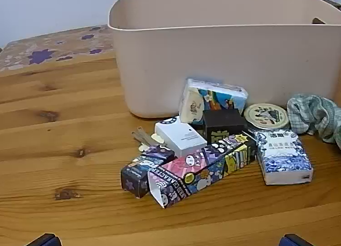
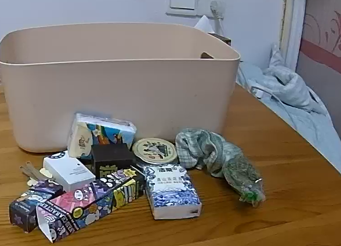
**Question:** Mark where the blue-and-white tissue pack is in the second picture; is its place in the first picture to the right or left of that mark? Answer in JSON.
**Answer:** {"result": "right"}

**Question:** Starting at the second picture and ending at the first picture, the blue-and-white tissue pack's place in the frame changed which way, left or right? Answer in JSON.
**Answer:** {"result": "right"}

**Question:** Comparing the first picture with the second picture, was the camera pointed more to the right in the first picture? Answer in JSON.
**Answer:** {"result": "no"}

